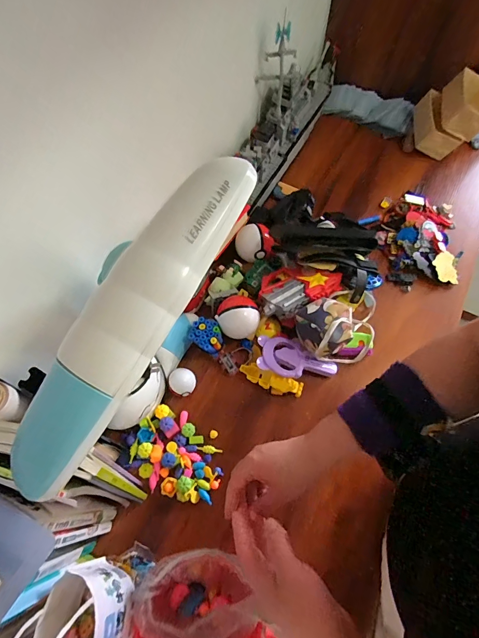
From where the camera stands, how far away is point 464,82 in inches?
31.38

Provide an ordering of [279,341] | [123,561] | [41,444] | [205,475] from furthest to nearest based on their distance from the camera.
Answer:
[279,341] → [205,475] → [123,561] → [41,444]

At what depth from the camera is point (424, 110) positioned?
78.1 centimetres

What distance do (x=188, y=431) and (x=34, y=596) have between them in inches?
10.66

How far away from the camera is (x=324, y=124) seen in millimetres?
906

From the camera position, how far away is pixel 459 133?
0.80 metres

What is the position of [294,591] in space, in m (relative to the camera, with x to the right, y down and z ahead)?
(0.047, 0.235, 0.307)

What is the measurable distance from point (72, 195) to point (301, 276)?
2.166ft

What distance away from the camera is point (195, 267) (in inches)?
10.24

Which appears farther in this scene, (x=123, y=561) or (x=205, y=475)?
(x=205, y=475)

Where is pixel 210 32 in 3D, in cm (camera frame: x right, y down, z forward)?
(-5.6, -55.5, 68.4)

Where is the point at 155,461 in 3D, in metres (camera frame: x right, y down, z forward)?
(-0.130, 0.221, 0.552)

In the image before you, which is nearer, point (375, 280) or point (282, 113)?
point (375, 280)

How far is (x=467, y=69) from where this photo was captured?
764mm

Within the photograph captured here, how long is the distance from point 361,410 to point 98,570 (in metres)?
0.34

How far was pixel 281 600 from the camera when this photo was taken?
30.4 centimetres

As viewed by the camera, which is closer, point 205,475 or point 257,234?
point 205,475

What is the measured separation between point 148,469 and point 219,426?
129mm

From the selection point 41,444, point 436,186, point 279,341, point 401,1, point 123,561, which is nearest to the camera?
point 41,444

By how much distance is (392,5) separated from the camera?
79.7 cm

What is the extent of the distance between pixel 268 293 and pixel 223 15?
51.5 cm

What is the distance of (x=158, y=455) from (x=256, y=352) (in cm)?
23.4

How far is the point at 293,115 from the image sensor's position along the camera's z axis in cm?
77.8
